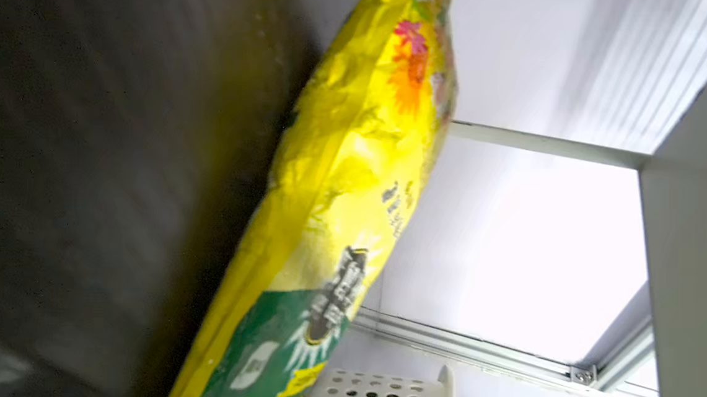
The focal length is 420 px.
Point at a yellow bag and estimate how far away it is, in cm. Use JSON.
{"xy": [360, 142], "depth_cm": 9.9}
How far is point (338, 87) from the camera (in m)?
0.10
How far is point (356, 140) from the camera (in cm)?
9.8
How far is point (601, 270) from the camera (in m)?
0.57
